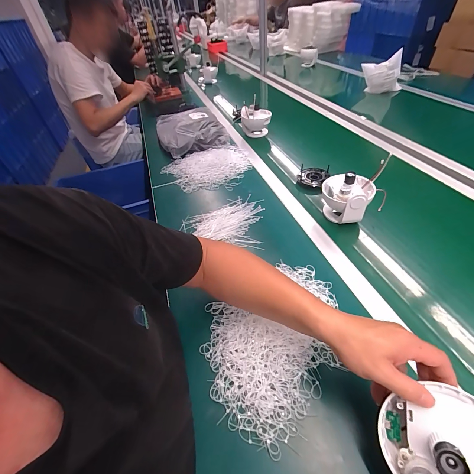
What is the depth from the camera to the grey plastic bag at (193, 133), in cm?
104.1
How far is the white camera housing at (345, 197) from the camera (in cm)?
61.7
